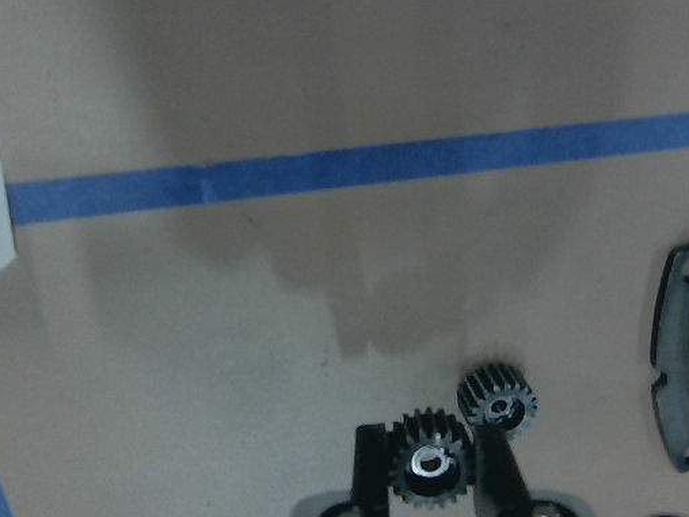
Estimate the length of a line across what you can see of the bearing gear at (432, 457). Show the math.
Physical span ≈ 1.8 cm
Edge pixels: (392, 457), (471, 457)
Span in pixels = 471 - 392 = 79 px
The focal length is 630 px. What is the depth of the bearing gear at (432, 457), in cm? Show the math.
Depth = focal length · physical span / span in pixels = 630 · 1.8 / 79 = 14.4 cm
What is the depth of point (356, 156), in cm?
15.6
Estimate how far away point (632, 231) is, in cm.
18.1
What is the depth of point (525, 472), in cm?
21.0
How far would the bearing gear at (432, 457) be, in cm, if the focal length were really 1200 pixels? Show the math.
Depth = focal length · physical span / span in pixels = 1200 · 1.8 / 79 = 27.3 cm
